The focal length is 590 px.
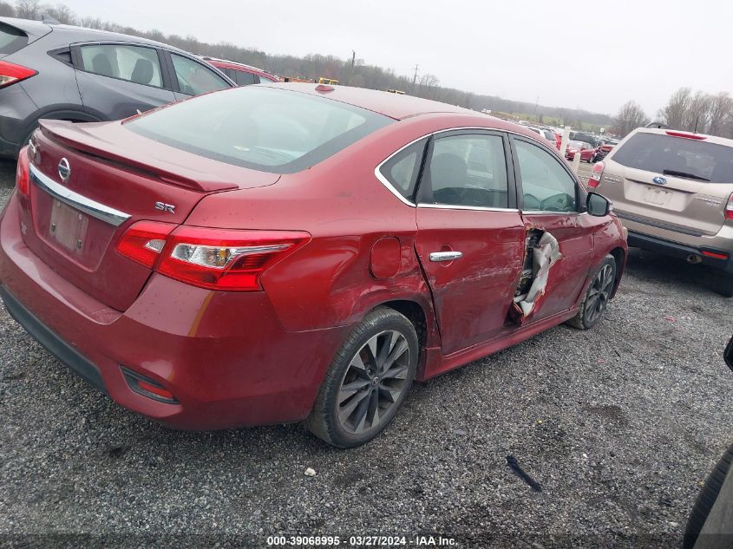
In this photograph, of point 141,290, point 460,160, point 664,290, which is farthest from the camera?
point 664,290

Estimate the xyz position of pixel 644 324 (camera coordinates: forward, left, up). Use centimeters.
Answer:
(526, -249, -45)

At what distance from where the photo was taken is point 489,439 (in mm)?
3018

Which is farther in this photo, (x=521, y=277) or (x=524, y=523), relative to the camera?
(x=521, y=277)

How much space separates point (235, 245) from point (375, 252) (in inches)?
25.4

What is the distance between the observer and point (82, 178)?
2.29m

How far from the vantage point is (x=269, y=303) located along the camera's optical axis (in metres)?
2.10

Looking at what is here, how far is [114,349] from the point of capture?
83.3 inches

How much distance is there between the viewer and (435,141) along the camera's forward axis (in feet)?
9.47

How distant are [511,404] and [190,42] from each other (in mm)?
66423

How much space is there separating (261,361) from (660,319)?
14.9ft

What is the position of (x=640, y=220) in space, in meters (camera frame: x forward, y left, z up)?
(6.51, -3.04, 0.60)

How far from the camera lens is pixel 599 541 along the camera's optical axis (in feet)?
7.93

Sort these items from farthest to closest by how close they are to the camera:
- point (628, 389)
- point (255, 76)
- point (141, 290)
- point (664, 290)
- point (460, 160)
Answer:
point (255, 76) → point (664, 290) → point (628, 389) → point (460, 160) → point (141, 290)

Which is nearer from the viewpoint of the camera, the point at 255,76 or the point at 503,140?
the point at 503,140

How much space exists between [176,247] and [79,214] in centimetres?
56

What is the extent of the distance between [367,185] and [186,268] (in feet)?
2.83

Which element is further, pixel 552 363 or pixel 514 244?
pixel 552 363

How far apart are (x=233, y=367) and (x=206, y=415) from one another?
8.5 inches

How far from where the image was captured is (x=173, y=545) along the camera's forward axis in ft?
6.73

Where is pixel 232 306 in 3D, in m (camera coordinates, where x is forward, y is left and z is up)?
(2.04, 0.47, -0.11)

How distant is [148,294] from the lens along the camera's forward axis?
2066 mm

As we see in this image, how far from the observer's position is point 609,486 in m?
2.80
